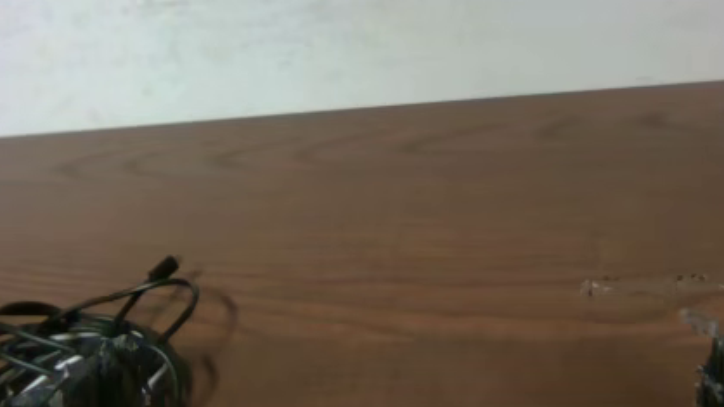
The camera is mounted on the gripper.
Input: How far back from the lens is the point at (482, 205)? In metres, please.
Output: I'd say 0.423 metres.
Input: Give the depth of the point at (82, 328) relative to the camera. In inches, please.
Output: 13.6 inches or so.
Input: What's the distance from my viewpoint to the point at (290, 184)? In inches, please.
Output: It's about 20.0 inches away.
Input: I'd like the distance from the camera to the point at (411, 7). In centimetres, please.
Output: The depth is 54.4 centimetres.
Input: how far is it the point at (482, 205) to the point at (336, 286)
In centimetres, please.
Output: Estimated: 12.8 centimetres.
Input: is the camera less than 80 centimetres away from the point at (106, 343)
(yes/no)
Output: yes
